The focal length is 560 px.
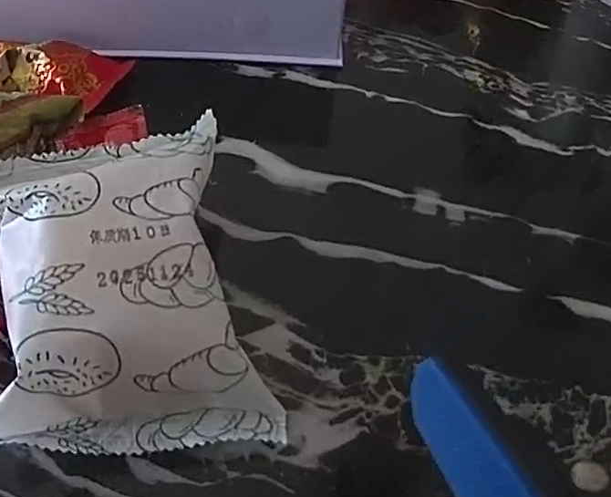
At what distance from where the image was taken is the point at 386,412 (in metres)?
0.172

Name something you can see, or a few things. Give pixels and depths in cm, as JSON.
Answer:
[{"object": "open pale box", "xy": [129, 9], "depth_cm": 22.5}, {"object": "white bread packet", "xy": [129, 292], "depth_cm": 13.5}]

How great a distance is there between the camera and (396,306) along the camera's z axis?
0.192 metres

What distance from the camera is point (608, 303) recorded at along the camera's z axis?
20.0 centimetres

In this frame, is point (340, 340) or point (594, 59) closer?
point (340, 340)

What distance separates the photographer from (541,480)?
0.252 feet

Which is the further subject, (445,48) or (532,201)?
(445,48)

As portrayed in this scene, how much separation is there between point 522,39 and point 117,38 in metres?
0.218

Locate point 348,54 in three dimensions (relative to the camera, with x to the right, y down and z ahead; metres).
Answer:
(0.024, -0.093, 0.261)

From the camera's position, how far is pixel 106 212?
0.141 metres

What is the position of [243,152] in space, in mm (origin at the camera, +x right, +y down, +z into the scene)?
(-24, -38, 222)

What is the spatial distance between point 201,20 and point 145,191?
0.392 feet

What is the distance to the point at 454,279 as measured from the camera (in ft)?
0.656

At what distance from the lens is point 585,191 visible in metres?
0.229

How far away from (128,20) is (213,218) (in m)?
0.106

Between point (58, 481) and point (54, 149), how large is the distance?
113 mm

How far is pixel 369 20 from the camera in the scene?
27.9 cm

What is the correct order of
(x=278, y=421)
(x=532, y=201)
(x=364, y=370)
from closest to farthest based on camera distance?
(x=278, y=421), (x=364, y=370), (x=532, y=201)
